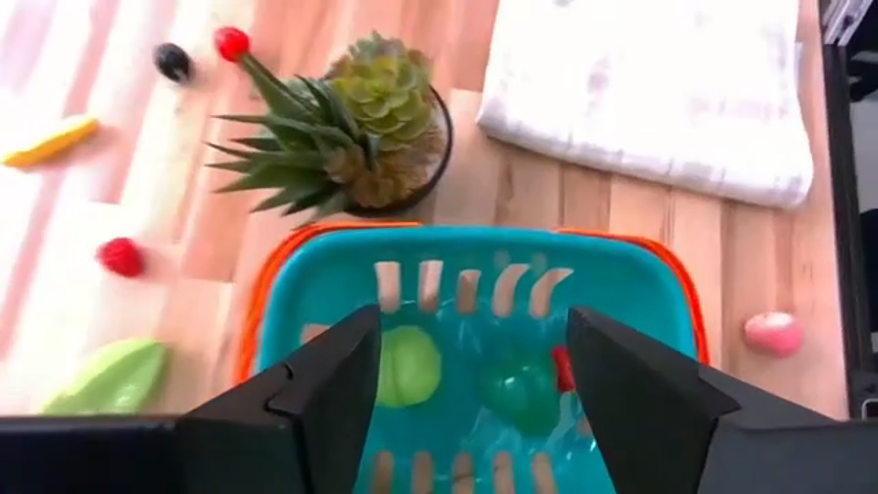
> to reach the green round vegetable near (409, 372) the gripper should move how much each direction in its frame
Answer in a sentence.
From the current fingertip position, the green round vegetable near (409, 372) is reached by moving 3.0 cm to the left, 10.4 cm down and 12.9 cm forward.
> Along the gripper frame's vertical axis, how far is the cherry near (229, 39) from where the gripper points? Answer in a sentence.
Measured in the wrist cam image, the cherry near (229, 39)'s vertical distance from the end effector's aim line is 9.2 cm up.
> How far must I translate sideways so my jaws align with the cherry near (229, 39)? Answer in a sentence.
To be in line with the cherry near (229, 39), the fingertips should slide 17.0 cm to the left.
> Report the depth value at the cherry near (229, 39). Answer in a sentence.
Looking through the camera, the cherry near (229, 39) is about 32.9 cm away.
